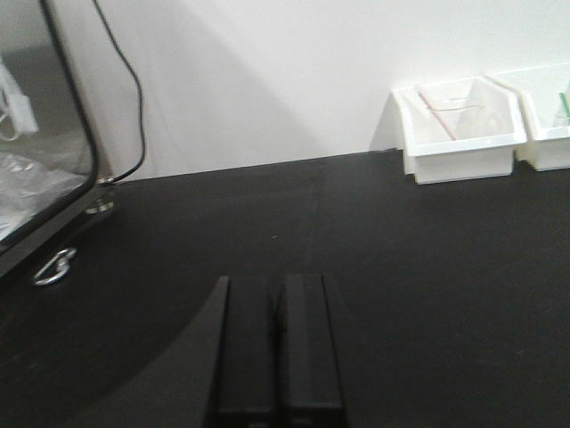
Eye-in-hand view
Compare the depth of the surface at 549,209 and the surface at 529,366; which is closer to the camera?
the surface at 529,366
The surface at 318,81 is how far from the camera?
83.1 cm
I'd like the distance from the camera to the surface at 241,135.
89.4 cm
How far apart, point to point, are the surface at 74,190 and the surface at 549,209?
67.5 cm
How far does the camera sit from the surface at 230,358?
8.5 cm
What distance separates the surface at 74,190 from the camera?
71.7 cm
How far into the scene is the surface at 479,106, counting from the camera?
73.5 cm
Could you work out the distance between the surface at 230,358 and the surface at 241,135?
82.4 cm
